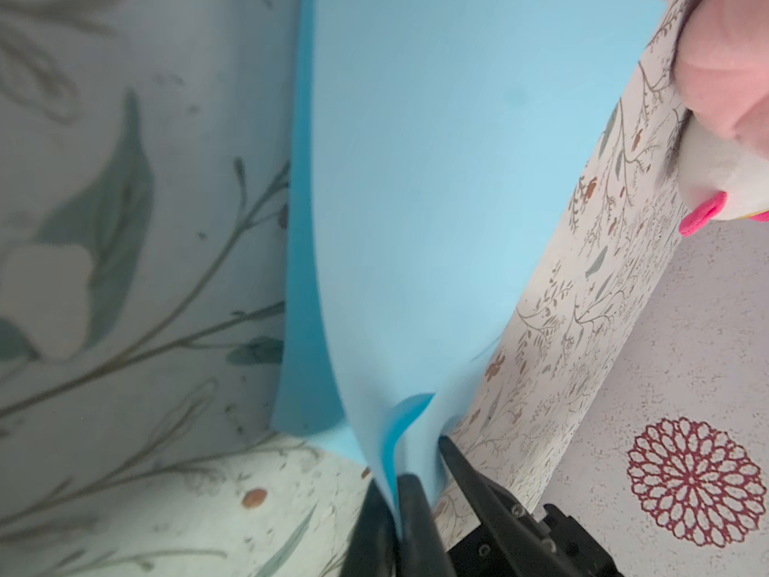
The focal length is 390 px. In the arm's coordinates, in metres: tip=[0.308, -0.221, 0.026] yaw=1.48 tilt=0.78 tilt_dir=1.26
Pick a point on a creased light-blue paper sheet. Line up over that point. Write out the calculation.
Creased light-blue paper sheet: at (474, 43)
Going straight down, the gripper lands at: (333, 432)
Error right in the picture ≈ 0.043 m
Error up in the picture ≈ 0.086 m
Picture right, in the arm's axes = (cos(yaw), sin(yaw)) = (cos(1.48), sin(1.48)) = (0.091, 0.996)
Picture up, in the arm's axes = (-sin(yaw), cos(yaw)) = (-0.996, 0.091)
Move = error right * picture right + error up * picture up = 0.043 * (0.091, 0.996) + 0.086 * (-0.996, 0.091) = (-0.082, 0.051) m
Goal = tip + move = (0.308, -0.221) + (-0.082, 0.051) = (0.226, -0.170) m
Distance to move = sqrt((-0.082)^2 + 0.051^2) = 0.097 m
Lined up before the move (within 0.02 m)? 0.097 >= 0.02, so no
